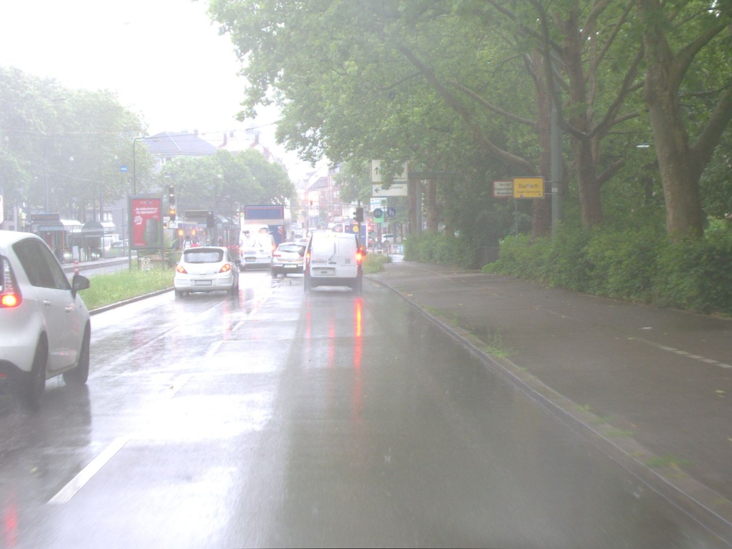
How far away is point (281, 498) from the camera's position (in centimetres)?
952

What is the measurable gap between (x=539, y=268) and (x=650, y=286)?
19998 millimetres

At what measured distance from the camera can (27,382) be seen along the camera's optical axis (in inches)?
527

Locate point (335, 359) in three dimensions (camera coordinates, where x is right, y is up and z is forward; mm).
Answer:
(-910, -2488, 45990)

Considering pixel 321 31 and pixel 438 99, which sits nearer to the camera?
pixel 321 31

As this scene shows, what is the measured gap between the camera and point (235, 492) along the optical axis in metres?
9.80

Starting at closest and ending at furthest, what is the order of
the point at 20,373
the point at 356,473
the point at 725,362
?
the point at 356,473 → the point at 20,373 → the point at 725,362

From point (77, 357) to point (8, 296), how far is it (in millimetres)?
2091

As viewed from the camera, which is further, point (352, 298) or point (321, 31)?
point (352, 298)

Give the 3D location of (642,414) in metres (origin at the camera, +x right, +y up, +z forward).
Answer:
(2.37, -1.19, 13.46)

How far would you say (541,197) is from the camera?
4676 cm

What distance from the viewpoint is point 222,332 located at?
44069mm

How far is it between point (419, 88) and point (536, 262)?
849 cm

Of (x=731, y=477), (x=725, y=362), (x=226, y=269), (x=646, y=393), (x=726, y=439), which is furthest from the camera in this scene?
(x=226, y=269)

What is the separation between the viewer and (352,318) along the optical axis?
45.9 meters

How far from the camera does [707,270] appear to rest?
2743 cm

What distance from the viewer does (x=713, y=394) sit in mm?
14783

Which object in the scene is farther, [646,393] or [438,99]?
[438,99]

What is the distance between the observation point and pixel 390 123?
59.4 metres

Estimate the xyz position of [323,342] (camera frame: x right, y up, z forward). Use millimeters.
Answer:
(-1261, -1980, 45956)

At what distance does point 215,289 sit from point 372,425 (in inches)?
1409

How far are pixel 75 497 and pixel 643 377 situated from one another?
8617 millimetres

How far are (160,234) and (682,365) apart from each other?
4183cm
